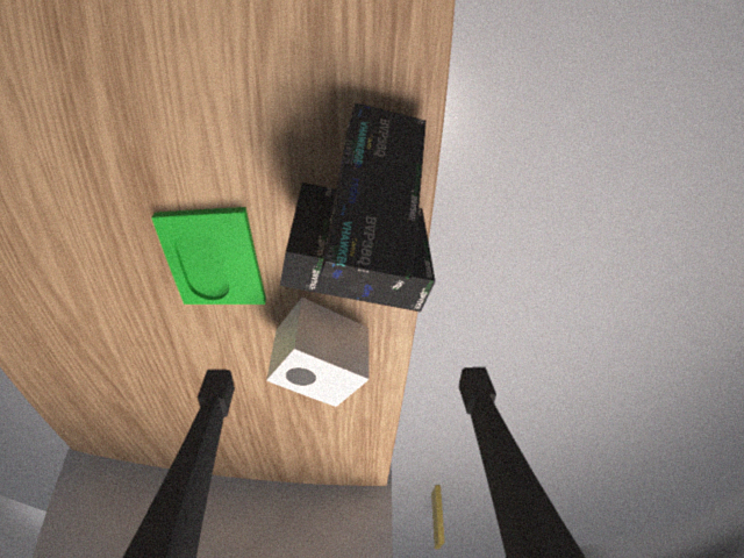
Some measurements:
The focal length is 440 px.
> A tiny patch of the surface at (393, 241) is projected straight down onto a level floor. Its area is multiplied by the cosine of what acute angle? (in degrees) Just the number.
58
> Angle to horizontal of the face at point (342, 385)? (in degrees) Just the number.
0
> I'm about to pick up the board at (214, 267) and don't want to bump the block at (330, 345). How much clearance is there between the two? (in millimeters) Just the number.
29
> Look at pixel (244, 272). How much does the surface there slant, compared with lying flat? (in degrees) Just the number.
0
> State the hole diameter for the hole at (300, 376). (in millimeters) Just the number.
30
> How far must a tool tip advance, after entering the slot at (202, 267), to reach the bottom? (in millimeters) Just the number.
6
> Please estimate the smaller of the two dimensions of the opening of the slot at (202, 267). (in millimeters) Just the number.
44
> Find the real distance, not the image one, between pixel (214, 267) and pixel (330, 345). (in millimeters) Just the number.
133
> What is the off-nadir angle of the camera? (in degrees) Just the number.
42
